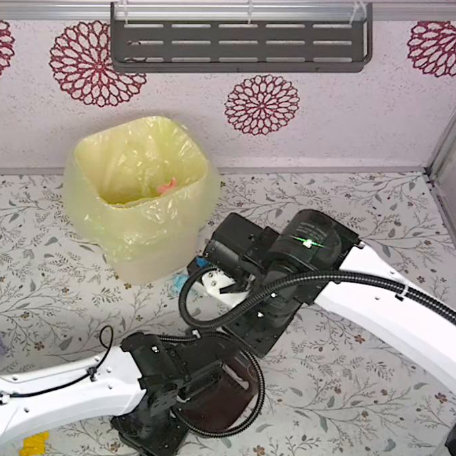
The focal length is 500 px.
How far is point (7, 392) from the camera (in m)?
0.47
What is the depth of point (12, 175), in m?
1.22
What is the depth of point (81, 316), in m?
0.99
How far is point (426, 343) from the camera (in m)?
0.45
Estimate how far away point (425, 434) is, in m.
0.85
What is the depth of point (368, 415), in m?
0.87
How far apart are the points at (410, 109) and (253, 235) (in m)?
0.80
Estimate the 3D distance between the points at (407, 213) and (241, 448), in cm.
66.9
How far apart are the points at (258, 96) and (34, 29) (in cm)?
49.6
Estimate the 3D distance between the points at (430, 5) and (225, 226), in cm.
70.6
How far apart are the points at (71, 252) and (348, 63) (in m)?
0.68
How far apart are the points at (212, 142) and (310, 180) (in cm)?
25.6
